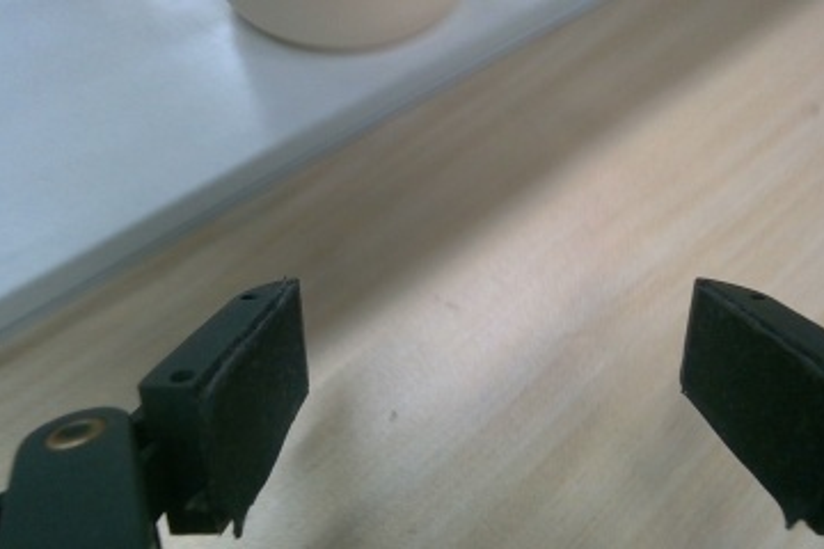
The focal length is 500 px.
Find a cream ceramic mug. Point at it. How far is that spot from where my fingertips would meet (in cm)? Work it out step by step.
Where the fingertips would meet: at (486, 307), depth ≈ 11.4 cm
Cream ceramic mug: at (323, 30), depth ≈ 15.8 cm
Ahead = object depth − fingertip depth = 15.8 − 11.4 = 4.4 cm
Right of the fingertips ≈ -4.8 cm
Down from the fingertips ≈ -8.6 cm
Total distance = √(ahead² + right² + down²) = √(4.4² + (-4.8)² + (-8.6)²) = 10.8 cm
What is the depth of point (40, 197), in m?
0.125
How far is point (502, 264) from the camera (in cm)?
13.8
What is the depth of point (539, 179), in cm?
15.3
